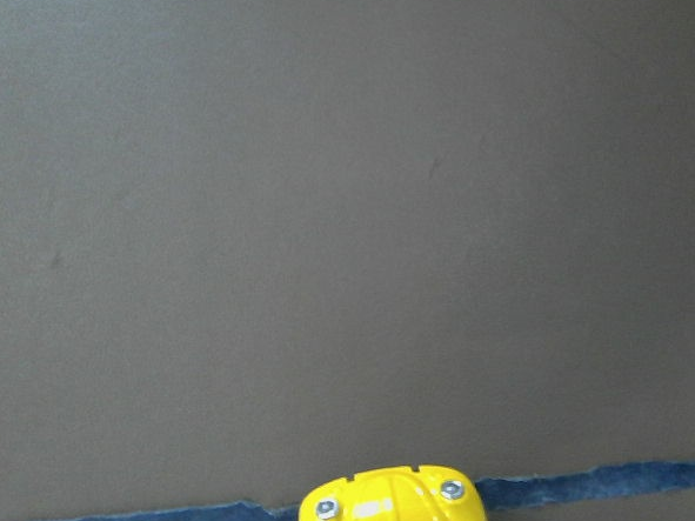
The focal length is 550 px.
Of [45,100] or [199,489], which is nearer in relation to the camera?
[199,489]

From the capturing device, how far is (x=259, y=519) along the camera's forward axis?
160mm

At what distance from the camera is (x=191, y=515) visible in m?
0.159

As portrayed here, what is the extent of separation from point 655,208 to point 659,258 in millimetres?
18

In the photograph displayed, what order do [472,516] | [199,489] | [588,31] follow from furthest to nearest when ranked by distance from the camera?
[588,31]
[199,489]
[472,516]

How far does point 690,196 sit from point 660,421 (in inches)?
3.21

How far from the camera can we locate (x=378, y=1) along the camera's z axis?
0.207 m

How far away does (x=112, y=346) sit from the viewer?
0.554 ft

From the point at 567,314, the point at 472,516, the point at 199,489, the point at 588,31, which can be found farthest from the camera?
the point at 588,31

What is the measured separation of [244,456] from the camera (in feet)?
0.536

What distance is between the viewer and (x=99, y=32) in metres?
0.196

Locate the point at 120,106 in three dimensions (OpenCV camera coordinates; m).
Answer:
(-0.077, -0.053, 0.189)

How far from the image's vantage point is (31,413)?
16.2 centimetres

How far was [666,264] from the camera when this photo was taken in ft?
0.619

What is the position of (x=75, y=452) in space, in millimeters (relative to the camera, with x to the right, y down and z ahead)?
(-79, 56, 161)

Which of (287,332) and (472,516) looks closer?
(472,516)

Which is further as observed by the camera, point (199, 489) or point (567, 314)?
point (567, 314)

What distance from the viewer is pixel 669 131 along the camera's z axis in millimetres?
202

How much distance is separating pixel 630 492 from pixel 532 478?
32 millimetres

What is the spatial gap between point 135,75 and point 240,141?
4.4 centimetres

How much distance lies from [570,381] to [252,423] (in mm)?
103

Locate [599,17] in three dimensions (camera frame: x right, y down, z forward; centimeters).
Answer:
(9.8, -9.5, 21.3)

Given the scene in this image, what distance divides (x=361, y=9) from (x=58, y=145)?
0.118 m
